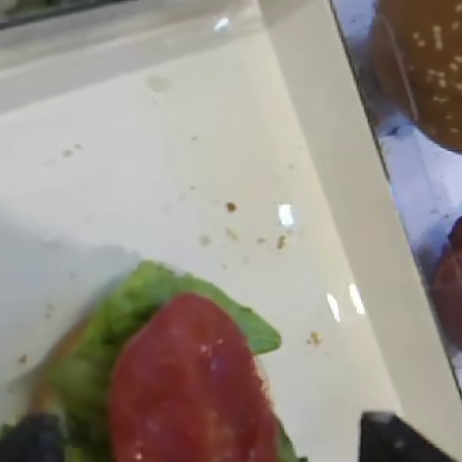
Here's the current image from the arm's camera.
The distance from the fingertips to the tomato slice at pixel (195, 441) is 54 millimeters.
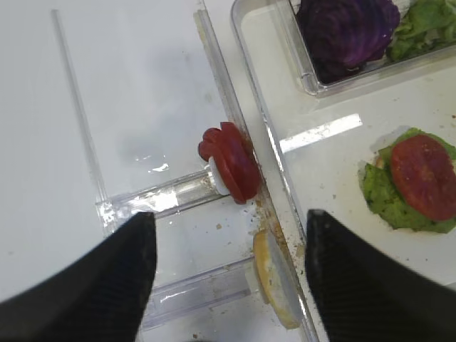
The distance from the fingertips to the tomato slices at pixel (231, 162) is 206 millimeters.
